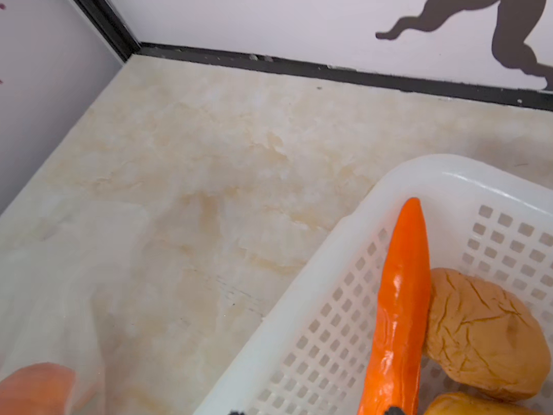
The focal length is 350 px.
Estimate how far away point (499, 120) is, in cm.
31.8
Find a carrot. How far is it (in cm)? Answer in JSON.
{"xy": [404, 291], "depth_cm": 18.9}
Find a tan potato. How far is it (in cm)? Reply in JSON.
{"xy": [486, 343], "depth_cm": 18.8}
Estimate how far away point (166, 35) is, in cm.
55.1
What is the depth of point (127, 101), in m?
0.506
